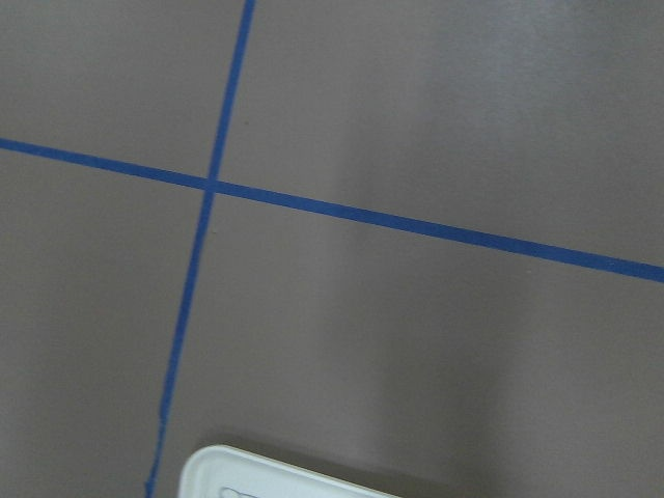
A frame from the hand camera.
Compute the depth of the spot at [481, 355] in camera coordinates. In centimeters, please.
Maybe 35.0 cm.
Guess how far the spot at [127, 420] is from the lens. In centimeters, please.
43.3 cm from the camera.
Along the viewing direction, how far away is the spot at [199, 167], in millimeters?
I'd estimate 423 mm.
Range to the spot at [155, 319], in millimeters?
About 430 mm from the camera.
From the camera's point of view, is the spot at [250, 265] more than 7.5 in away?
Yep.
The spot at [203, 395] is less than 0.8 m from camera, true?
Yep.
